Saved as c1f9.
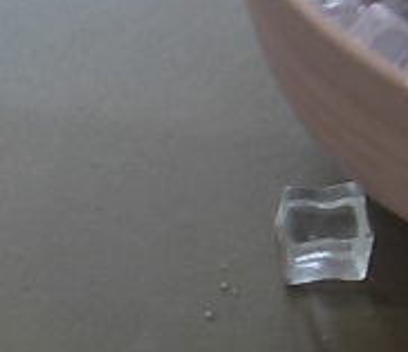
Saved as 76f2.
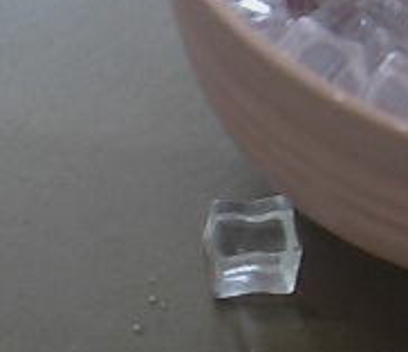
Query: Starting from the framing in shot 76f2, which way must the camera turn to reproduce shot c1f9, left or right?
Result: Left
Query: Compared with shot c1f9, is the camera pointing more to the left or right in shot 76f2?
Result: Right
